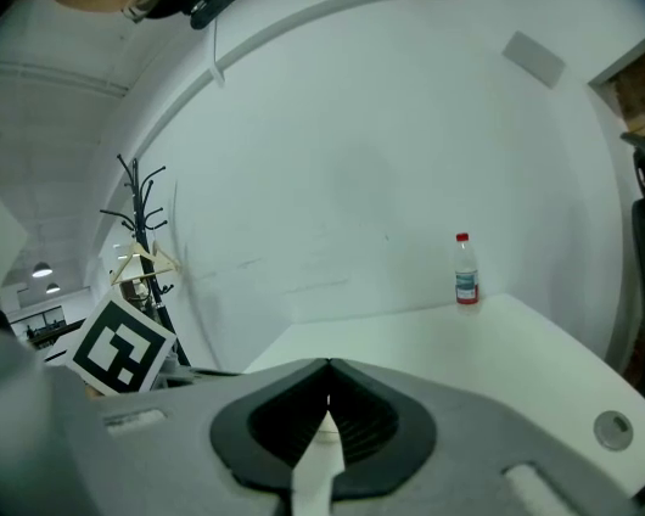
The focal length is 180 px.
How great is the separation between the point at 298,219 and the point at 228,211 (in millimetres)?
374

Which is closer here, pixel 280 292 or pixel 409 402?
pixel 409 402

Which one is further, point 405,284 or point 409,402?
point 405,284

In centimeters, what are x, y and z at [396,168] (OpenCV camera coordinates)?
(23.7, -29.3, 54.0)

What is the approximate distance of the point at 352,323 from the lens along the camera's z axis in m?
0.622

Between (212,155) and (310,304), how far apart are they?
880 millimetres

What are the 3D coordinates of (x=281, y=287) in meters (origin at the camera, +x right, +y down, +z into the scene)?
(-0.168, 0.122, 0.742)

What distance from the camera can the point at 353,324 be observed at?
609mm

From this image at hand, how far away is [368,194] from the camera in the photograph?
1.910 feet

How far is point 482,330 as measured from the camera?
13.69 inches

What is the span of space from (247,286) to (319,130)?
715mm

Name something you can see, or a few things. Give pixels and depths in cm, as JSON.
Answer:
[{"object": "bottle", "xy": [466, 273], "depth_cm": 41.3}]

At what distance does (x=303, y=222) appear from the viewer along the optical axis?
671 millimetres

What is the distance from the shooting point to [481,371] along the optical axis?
9.60 inches

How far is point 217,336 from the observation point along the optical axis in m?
0.954

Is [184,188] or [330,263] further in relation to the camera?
[184,188]

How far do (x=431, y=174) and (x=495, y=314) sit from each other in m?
0.461

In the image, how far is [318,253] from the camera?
2.193ft
